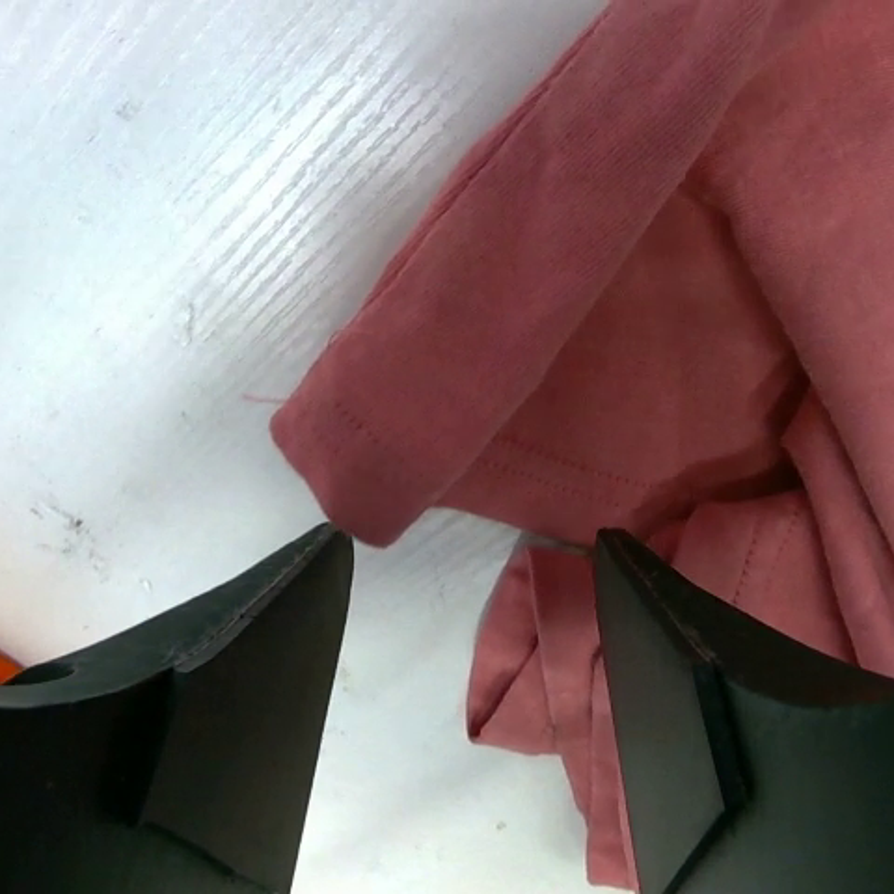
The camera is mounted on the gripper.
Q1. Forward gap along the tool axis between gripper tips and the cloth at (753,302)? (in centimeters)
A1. Approx. 3.0 centimeters.

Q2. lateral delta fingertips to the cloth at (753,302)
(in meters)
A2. Approximately 0.054 meters right.

